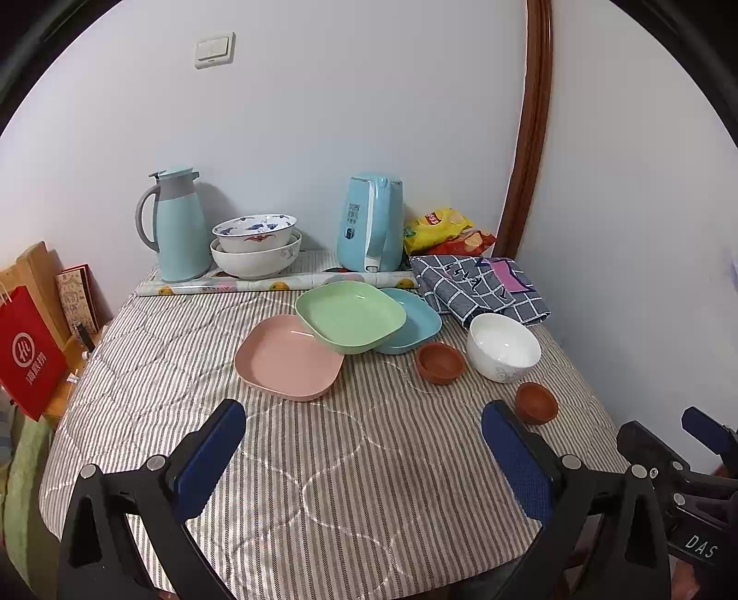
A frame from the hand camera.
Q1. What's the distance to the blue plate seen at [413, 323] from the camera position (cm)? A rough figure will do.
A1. The blue plate seen at [413, 323] sits about 47 cm away.

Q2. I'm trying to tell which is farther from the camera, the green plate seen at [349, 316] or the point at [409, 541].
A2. The green plate seen at [349, 316], I'd say.

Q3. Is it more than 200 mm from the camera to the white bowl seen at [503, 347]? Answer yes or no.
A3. yes

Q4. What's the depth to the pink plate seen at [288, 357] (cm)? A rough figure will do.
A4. The camera is 39 cm from the pink plate seen at [288, 357].

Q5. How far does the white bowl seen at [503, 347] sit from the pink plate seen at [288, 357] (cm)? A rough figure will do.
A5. 33 cm

